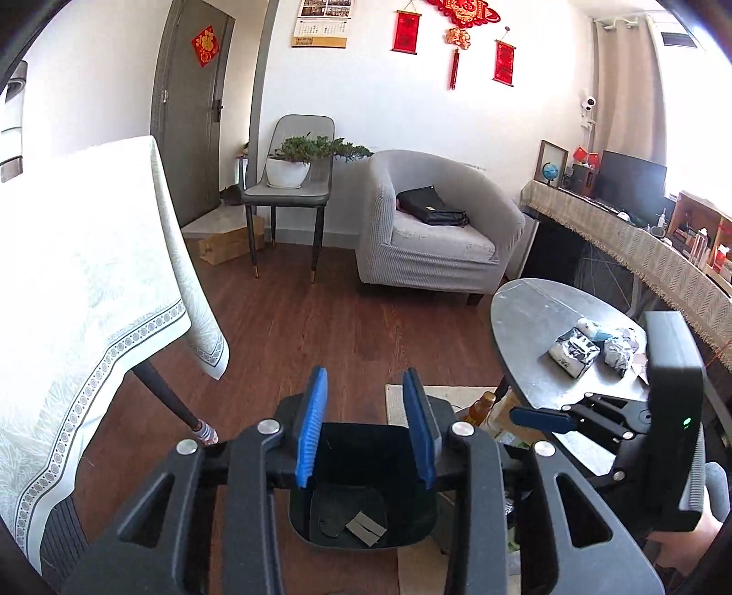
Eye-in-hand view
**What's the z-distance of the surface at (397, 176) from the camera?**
1.38 meters.

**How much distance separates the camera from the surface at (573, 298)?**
0.45 meters.

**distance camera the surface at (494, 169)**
1.49 meters.

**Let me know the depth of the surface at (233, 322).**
1.05 meters.

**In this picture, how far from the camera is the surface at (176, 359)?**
0.83 meters.

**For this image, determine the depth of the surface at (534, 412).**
0.18 meters.

